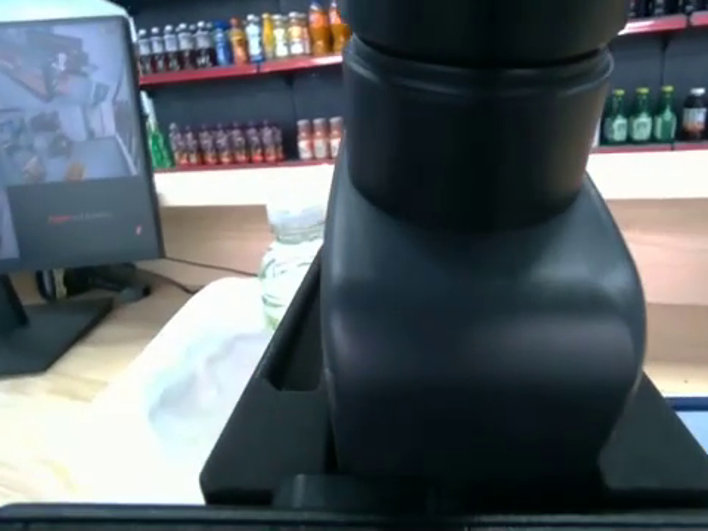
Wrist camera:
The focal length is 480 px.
Q1. What's the distance to pixel (158, 55) from the camera position?
A1. About 6.9 ft

Q2. Pixel (50, 339) to pixel (158, 55), how far?
A2. About 5.9 ft

Q3. nearer the camera? pixel (707, 47) or pixel (64, 342)
A3. Pixel (64, 342)

Q4. What's the depth to pixel (50, 339)?
A4. About 2.2 ft

Q5. From this vantage point, how far off is pixel (198, 70)?
A5. About 6.9 ft

Q6. For this image, is the camera closer to pixel (42, 269) or not, when compared with pixel (629, 62)? Write 1 for yes and 0 for no.
A6. 1

Q7. How far is pixel (198, 70) away from pixel (629, 62)?
A7. About 5.8 ft

